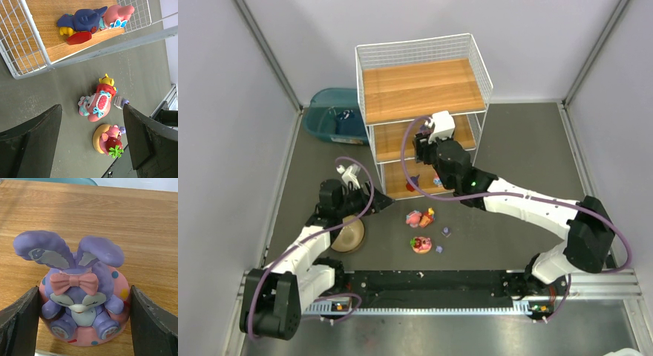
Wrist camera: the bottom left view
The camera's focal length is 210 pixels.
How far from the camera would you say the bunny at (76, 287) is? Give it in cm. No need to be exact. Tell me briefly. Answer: Approximately 12 centimetres.
